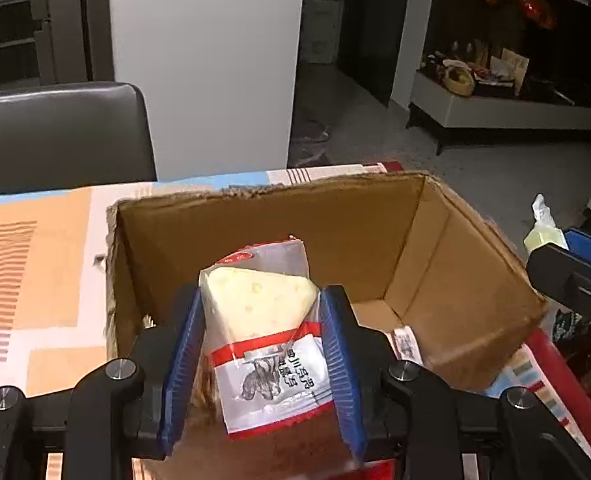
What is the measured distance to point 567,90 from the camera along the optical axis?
7.947 feet

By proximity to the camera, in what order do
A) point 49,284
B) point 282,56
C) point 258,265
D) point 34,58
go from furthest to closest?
1. point 34,58
2. point 282,56
3. point 49,284
4. point 258,265

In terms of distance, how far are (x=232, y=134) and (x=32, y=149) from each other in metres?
0.896

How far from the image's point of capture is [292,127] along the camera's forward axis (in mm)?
1713

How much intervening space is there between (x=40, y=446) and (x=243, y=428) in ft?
0.184

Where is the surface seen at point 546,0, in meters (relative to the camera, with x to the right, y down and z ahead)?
(1.767, -1.543, 1.963)

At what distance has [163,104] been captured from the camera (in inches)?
46.00

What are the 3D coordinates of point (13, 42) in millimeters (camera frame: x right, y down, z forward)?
(-2126, -1450, 2200)

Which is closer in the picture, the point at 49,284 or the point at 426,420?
the point at 426,420

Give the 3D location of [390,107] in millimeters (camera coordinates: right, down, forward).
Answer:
(682, -911, 2646)

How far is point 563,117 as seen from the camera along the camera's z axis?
92.86 inches

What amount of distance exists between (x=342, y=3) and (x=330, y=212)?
131.80 inches

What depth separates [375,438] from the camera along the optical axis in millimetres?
67

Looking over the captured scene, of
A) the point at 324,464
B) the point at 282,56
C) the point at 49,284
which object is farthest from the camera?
the point at 282,56

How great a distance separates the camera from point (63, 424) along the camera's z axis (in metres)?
0.064

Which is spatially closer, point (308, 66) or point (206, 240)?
point (206, 240)

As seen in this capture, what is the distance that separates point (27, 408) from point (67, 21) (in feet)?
4.483

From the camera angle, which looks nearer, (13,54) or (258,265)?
(258,265)

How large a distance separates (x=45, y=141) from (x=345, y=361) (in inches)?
22.08

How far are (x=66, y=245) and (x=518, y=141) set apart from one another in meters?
2.914

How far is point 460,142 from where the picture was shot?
2.337 meters

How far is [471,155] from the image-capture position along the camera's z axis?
2.246 metres

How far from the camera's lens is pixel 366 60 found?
9.382ft
